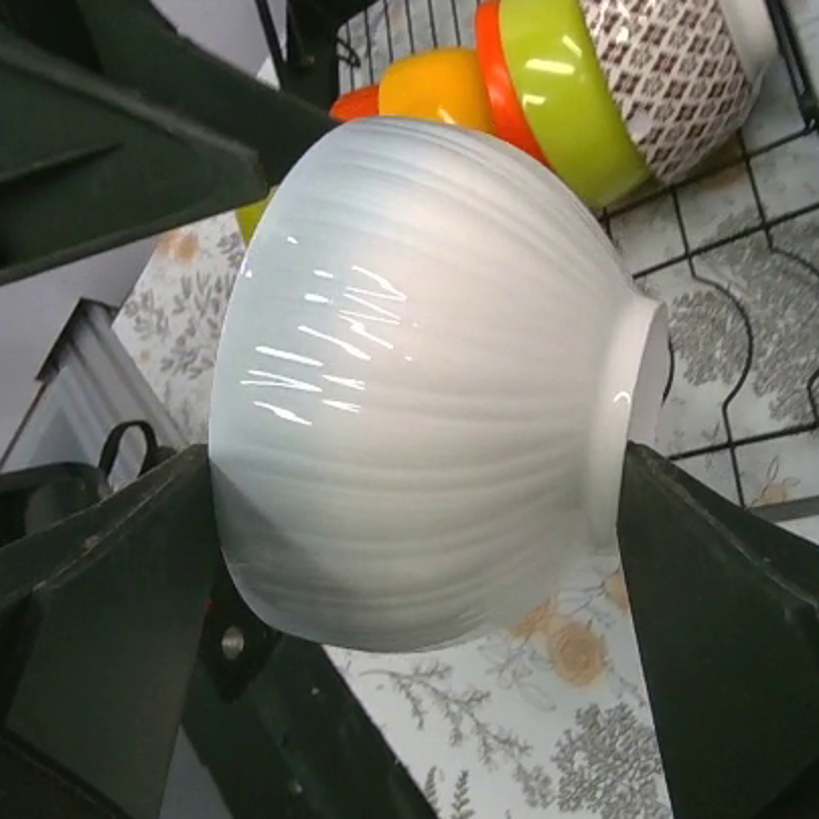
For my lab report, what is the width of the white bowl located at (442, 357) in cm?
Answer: The width of the white bowl located at (442, 357) is 7.8 cm.
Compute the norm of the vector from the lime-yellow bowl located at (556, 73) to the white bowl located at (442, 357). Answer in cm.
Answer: The segment joining the lime-yellow bowl located at (556, 73) and the white bowl located at (442, 357) has a length of 24.1 cm.
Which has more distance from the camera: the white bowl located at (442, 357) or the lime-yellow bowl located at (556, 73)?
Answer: Between the lime-yellow bowl located at (556, 73) and the white bowl located at (442, 357), the object deeper in the scene is the lime-yellow bowl.
